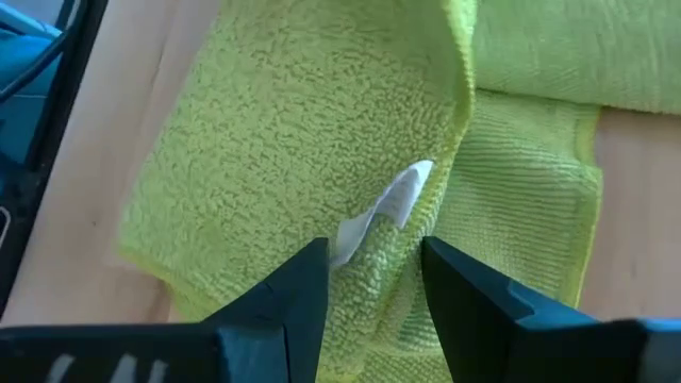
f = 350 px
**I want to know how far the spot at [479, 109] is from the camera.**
The camera is 12.7 centimetres from the spot at [479, 109].

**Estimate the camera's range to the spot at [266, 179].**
It's about 12.8 centimetres away.

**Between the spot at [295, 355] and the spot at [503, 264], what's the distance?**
It's about 8.0 centimetres.

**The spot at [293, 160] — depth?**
Its depth is about 12.7 centimetres.

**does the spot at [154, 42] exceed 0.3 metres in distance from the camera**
no

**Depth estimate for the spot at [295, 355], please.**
The depth is 6.4 centimetres.

